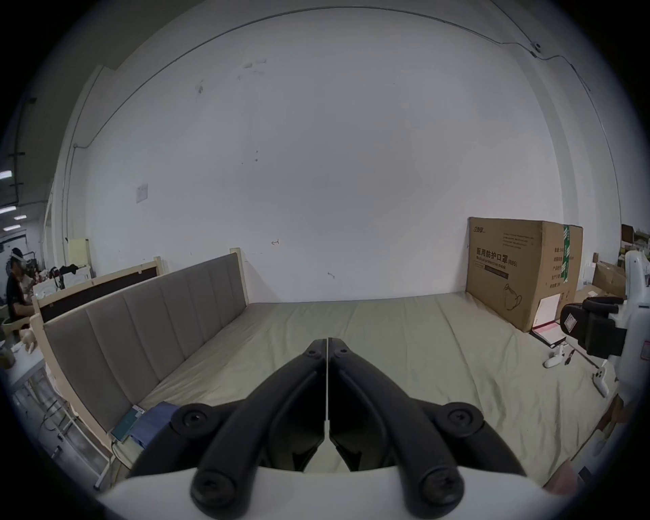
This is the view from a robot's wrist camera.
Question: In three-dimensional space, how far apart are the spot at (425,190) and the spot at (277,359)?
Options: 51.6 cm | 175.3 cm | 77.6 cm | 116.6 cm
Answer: 116.6 cm

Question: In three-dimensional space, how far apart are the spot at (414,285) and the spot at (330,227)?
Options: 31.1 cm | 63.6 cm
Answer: 63.6 cm

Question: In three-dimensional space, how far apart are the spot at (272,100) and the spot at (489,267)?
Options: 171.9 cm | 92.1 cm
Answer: 171.9 cm

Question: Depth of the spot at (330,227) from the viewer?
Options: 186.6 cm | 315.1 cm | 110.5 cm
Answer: 110.5 cm

